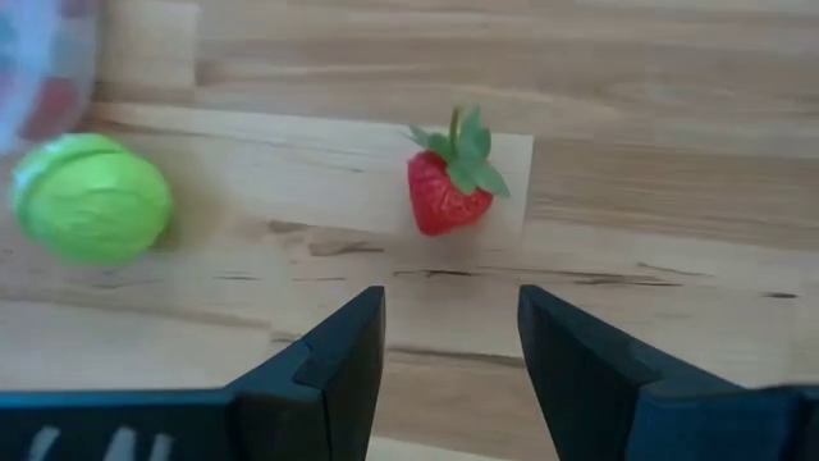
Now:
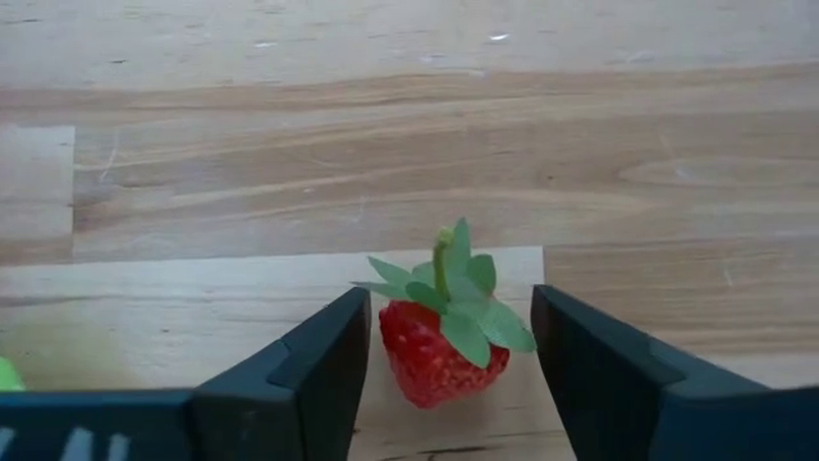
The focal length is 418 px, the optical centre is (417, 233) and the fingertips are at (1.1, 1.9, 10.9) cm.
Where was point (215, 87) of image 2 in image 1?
out of view
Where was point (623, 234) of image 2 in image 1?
[597, 135]
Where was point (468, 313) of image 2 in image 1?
[467, 167]
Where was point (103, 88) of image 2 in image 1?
out of view
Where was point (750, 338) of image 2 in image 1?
[680, 224]
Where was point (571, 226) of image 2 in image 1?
[558, 123]
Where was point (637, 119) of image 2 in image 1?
[626, 45]
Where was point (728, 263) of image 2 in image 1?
[674, 166]
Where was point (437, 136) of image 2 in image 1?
[466, 42]
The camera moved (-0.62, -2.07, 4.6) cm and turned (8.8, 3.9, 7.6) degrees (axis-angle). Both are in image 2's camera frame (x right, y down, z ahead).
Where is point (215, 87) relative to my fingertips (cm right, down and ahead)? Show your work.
Same point in image 1: out of view, so can't triangulate
Depth by eye ≈ 13.1 cm
Right of the camera = (x - centre x) * depth / focal length = (215 - 417) * 13.1 / 418 = -6.3 cm
Down from the camera = (y - centre y) * depth / focal length = (87 - 233) * 13.1 / 418 = -4.6 cm
From the fingertips = (right, down, depth) - fingertips = (-6.3, -4.6, 13.1) - (1.1, 1.9, 10.9) = (-7.4, -6.5, 2.2) cm
Between the fingers? no
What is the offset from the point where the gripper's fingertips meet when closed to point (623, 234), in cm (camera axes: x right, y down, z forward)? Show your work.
Same point in image 1: (597, 135)
Lens distortion: small
Without the rotation = (597, 135) rotated by (-8.8, -3.9, -7.6) degrees = (550, 183)
Parallax in x = 550 - 623 = -73 px
Pixels from centre = 550 - 417 = 133 px
Depth = (focal length * move right - pixels from centre * move ahead) / parallax = (418 * (-0.62) - 133 * 4.6) / (-73) = (-259.16 - 611.8) / (-73) = -870.96 / (-73) = 11.9 cm
Right of the camera = (x - centre x) * depth / focal length = (623 - 417) * 11.9 / 418 = 5.9 cm
Down from the camera = (y - centre y) * depth / focal length = (234 - 233) * 11.9 / 418 = 0.0 cm
From the fingertips = (right, down, depth) - fingertips = (5.9, 0.0, 11.9) - (1.1, 1.9, 10.9) = (4.8, -1.9, 1.0) cm
Between the fingers? no
